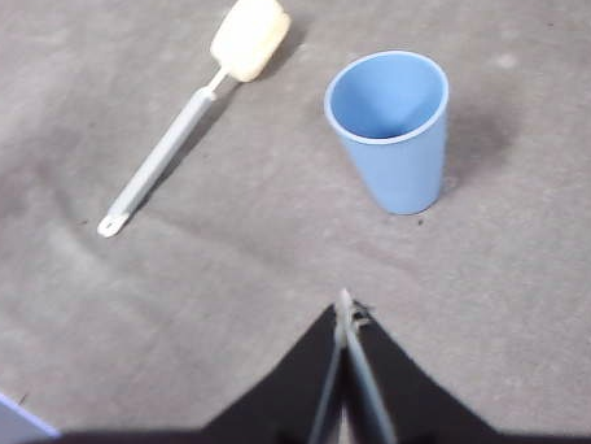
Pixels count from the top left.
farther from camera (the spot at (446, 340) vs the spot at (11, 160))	The spot at (11, 160)
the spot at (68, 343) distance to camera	48.1 cm
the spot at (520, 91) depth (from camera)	48.6 cm
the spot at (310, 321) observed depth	43.1 cm
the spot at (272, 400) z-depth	8.9 cm
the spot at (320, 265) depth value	45.2 cm
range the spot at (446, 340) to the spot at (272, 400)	32.8 cm
